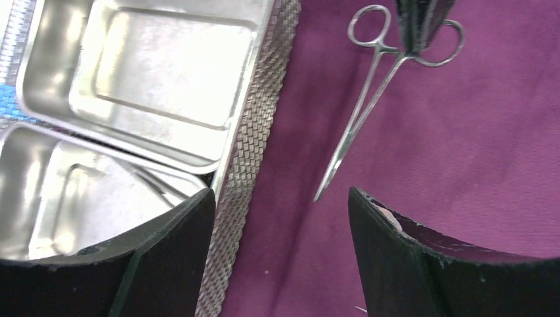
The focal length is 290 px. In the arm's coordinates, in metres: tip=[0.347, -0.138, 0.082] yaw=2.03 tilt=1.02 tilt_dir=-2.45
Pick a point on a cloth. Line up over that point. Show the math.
Cloth: at (454, 155)
Where the gripper would land: (314, 192)
Gap right in the image ≈ 0.093 m
Gap up in the image ≈ 0.023 m
Image right, in the arm's axes = (cos(yaw), sin(yaw)) = (cos(2.03), sin(2.03)) = (-0.443, 0.896)
Image up, in the arm's axes = (-sin(yaw), cos(yaw)) = (-0.896, -0.443)
Move = gap right × image right + gap up × image up = 0.093 × (-0.443, 0.896) + 0.023 × (-0.896, -0.443) = (-0.062, 0.073) m
New position = tip + move = (0.347, -0.138) + (-0.062, 0.073) = (0.285, -0.065) m
Distance to move = √((-0.062)² + 0.073²) = 0.096 m
Lined up already (within 0.02 m)? 0.096 ≥ 0.02, so no
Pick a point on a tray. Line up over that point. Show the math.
Tray: at (70, 204)
Where the gripper would land: (314, 192)
Gap right in the image ≈ -0.255 m
Gap up in the image ≈ -0.012 m
Image right, in the arm's axes = (cos(yaw), sin(yaw)) = (cos(2.03), sin(2.03)) = (-0.443, 0.896)
Image up, in the arm's axes = (-sin(yaw), cos(yaw)) = (-0.896, -0.443)
Move = gap right × image right + gap up × image up = -0.255 × (-0.443, 0.896) + (-0.012) × (-0.896, -0.443) = (0.124, -0.223) m
New position = tip + move = (0.347, -0.138) + (0.124, -0.223) = (0.471, -0.361) m
Distance to move = √(0.124² + (-0.223)²) = 0.255 m
Lined up already (within 0.02 m)? 0.255 ≥ 0.02, so no
